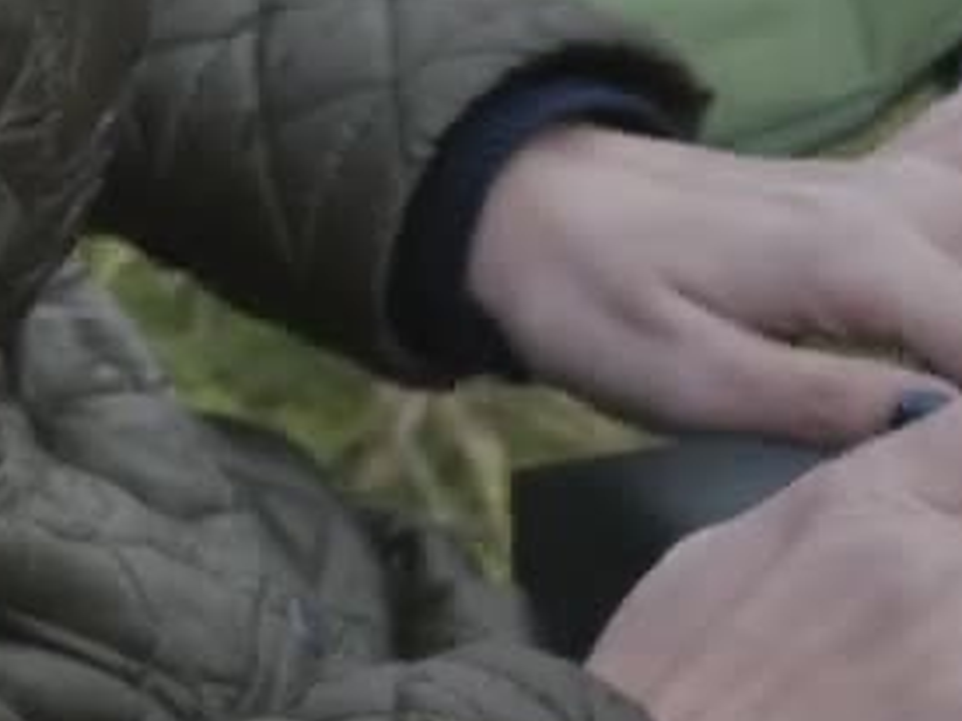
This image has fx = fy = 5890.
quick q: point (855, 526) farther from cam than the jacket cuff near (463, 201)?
no
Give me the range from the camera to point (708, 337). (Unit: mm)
Roughly 1222 millimetres.
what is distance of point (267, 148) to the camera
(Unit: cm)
Point (267, 148) sits about 131.1 centimetres away.
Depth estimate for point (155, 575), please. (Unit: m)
Its depth is about 1.143 metres.
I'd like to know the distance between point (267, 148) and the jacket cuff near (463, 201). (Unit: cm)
I'd say 5.7 centimetres.
